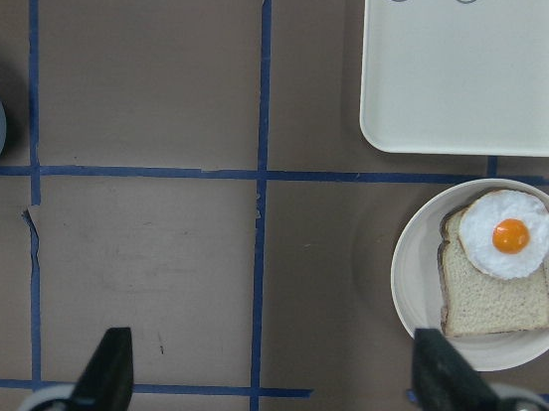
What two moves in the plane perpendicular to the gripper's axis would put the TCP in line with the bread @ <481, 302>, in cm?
23.9 centimetres right, then 10.8 centimetres down.
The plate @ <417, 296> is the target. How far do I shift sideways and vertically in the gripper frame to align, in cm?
17.8 centimetres right, then 10.7 centimetres down.
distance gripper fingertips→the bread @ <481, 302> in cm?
40.0 centimetres.
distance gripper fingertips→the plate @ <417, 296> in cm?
37.8 centimetres.
